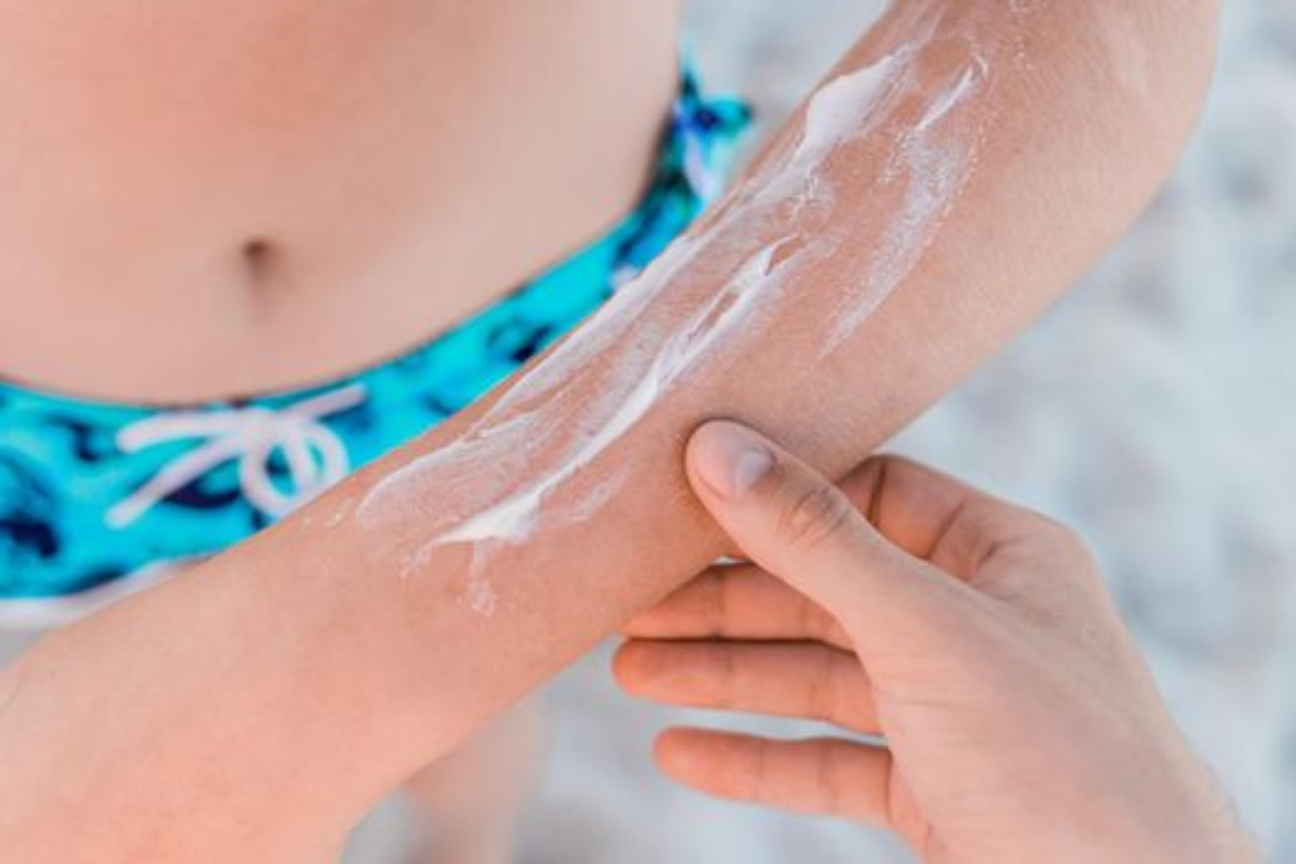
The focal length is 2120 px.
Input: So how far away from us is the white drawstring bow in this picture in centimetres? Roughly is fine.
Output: 75 centimeters
